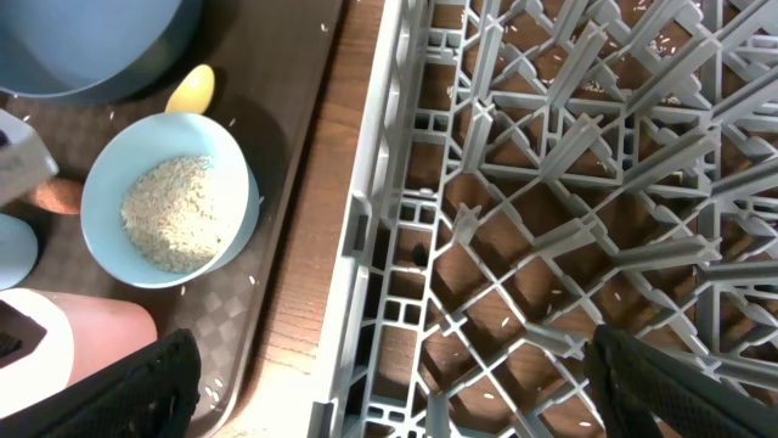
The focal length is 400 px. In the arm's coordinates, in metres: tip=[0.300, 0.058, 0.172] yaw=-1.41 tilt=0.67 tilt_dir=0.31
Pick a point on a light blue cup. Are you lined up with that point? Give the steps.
Light blue cup: pixel (168, 135)
Spot straight below the gripper: (416, 330)
Offset right in the image ≈ -0.175 m
Offset up in the image ≈ 0.134 m
Image right, in the arm's axes = (cos(yaw), sin(yaw)) = (cos(-1.41), sin(-1.41)) = (0.160, -0.987)
Image up, in the arm's axes = (-sin(yaw), cos(yaw)) = (0.987, 0.160)
Move = offset right × image right + offset up × image up = -0.175 × (0.160, -0.987) + 0.134 × (0.987, 0.160) = (0.104, 0.194) m
New position = tip + move = (0.300, 0.058) + (0.104, 0.194) = (0.404, 0.252) m
Distance to move = √(0.104² + 0.194²) = 0.220 m
Lined up (within 0.02 m)? 0.220 ≥ 0.02, so no
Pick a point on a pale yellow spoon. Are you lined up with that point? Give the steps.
Pale yellow spoon: pixel (190, 97)
Spot straight below the gripper: (416, 330)
Offset right in the image ≈ -0.178 m
Offset up in the image ≈ 0.177 m
Image right, in the arm's axes = (cos(yaw), sin(yaw)) = (cos(-1.41), sin(-1.41)) = (0.160, -0.987)
Image up, in the arm's axes = (-sin(yaw), cos(yaw)) = (0.987, 0.160)
Move = offset right × image right + offset up × image up = -0.178 × (0.160, -0.987) + 0.177 × (0.987, 0.160) = (0.146, 0.204) m
New position = tip + move = (0.300, 0.058) + (0.146, 0.204) = (0.446, 0.262) m
Distance to move = √(0.146² + 0.204²) = 0.251 m
Lined up (within 0.02 m)? 0.251 ≥ 0.02, so no
